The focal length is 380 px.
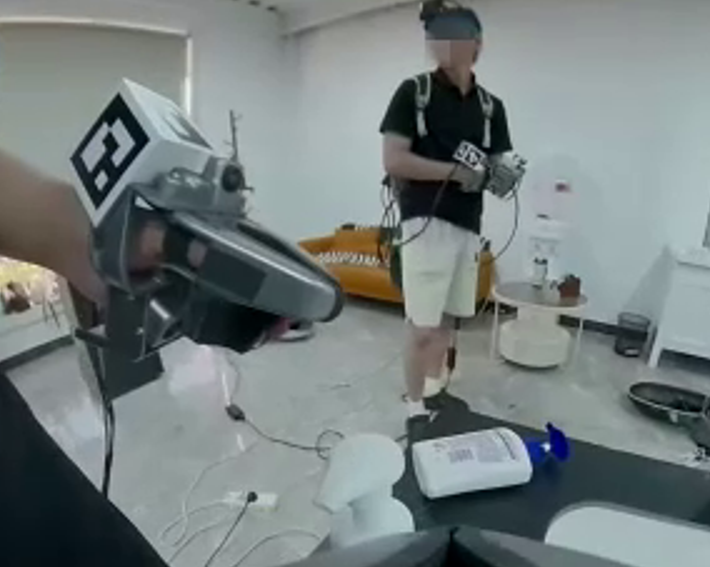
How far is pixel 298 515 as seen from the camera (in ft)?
3.85

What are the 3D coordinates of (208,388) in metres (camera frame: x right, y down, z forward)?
(-0.833, 0.560, 2.089)

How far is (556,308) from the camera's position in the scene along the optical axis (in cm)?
194.3

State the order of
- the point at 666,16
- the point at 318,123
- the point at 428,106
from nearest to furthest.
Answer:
the point at 428,106 < the point at 666,16 < the point at 318,123

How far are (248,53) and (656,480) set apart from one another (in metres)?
4.45

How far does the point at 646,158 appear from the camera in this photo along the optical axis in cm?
209.3

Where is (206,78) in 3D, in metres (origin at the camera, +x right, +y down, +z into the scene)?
(-1.435, -1.902, 3.451)

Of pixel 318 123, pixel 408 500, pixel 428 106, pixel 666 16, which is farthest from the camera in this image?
pixel 318 123

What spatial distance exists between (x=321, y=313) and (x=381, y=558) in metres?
0.15

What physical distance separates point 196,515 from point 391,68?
11.464 feet

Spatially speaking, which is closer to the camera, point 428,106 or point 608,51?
point 428,106

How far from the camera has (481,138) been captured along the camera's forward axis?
4.119 ft

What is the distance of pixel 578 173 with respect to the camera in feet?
7.90

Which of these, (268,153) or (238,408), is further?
(268,153)

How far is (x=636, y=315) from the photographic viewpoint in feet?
7.24

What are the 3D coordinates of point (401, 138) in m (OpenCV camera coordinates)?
(0.138, -0.484, 1.242)

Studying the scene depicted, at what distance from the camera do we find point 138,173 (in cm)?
20.7

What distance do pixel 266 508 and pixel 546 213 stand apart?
2526 mm

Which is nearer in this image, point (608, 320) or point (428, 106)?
point (428, 106)

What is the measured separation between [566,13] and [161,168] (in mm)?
3258

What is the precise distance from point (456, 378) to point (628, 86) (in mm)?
2363

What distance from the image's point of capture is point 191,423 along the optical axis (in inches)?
69.46

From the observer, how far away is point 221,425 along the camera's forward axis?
1.73 metres
